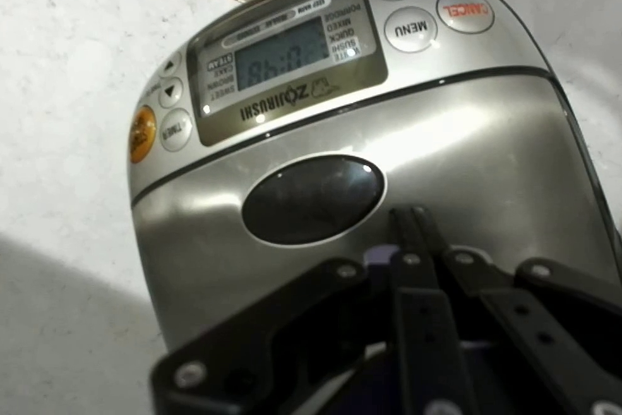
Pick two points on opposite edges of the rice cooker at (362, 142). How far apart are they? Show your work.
True size ≈ 19.7 cm
Edge pixels: (129, 175), (573, 114)
Size in the image = sqrt((573 - 129)^2 + (175 - 114)^2) = 448 px
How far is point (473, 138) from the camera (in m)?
0.171
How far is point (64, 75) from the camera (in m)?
0.393
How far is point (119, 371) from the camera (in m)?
0.477
